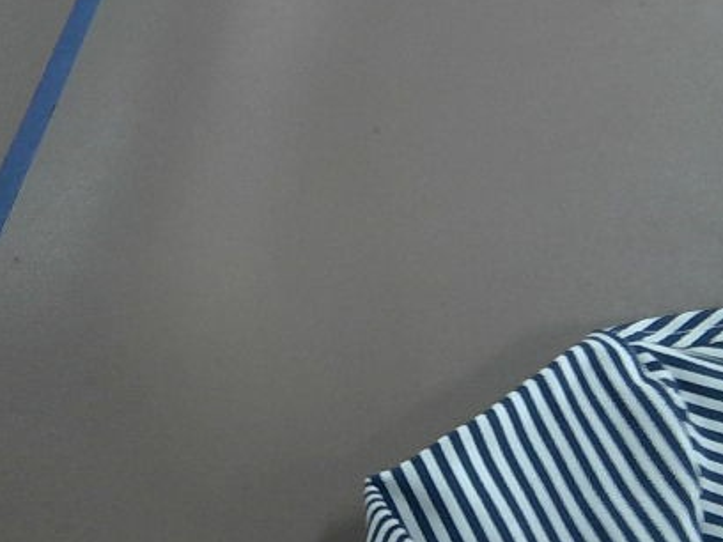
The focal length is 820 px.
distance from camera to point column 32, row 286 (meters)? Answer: roughly 0.267 m
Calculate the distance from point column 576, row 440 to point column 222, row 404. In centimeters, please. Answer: roughly 10.5 cm
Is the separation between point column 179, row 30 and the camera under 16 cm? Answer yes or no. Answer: no
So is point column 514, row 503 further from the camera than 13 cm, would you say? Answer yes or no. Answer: yes
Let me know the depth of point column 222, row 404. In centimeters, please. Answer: roughly 25.1 cm
